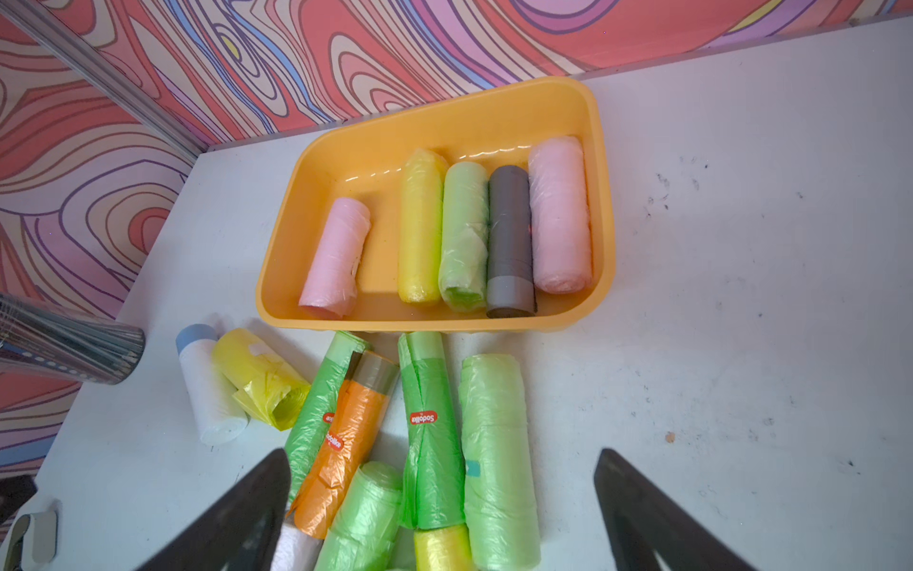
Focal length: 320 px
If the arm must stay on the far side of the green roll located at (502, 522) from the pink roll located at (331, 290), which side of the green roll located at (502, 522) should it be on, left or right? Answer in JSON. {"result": "right"}
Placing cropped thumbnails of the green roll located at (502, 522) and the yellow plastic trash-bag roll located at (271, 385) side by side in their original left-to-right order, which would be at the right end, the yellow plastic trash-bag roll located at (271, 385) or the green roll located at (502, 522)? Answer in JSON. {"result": "the green roll"}
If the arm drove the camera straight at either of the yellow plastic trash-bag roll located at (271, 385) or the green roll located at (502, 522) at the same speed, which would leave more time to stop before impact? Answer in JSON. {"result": "the yellow plastic trash-bag roll"}
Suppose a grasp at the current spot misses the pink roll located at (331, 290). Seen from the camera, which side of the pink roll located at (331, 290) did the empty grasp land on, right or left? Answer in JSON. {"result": "right"}
